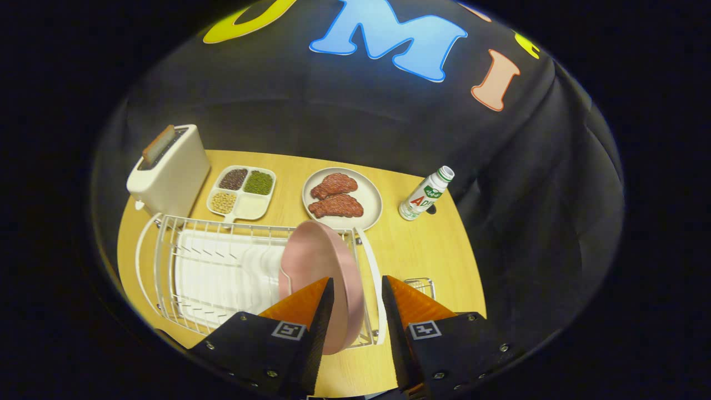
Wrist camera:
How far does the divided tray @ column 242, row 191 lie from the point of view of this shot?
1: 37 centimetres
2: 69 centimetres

1

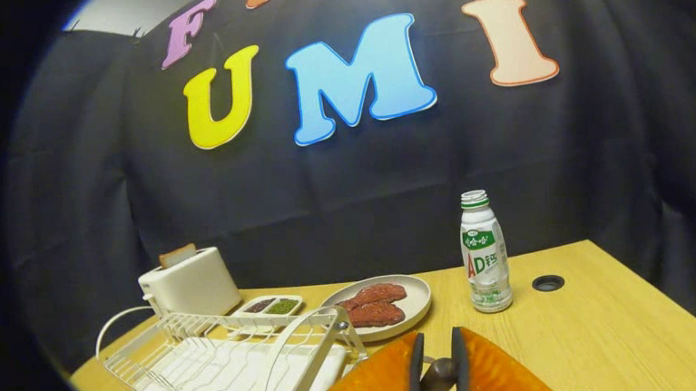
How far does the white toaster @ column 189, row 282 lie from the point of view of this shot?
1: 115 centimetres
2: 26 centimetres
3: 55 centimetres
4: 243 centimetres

3

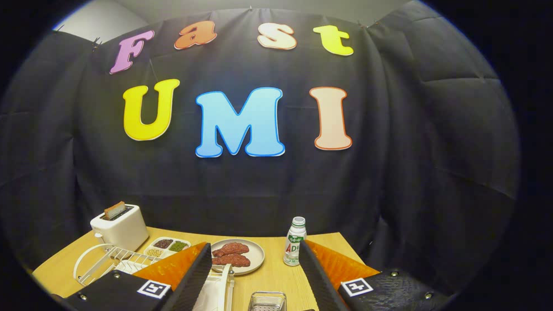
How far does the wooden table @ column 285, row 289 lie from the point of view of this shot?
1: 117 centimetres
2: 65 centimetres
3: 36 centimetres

3

